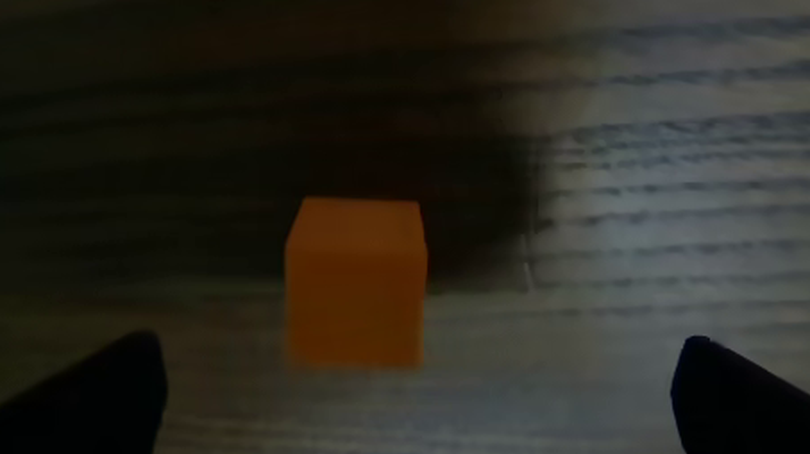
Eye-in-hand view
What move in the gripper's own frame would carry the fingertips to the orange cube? 0.4 inches left, 0.4 inches up, 0.4 inches forward
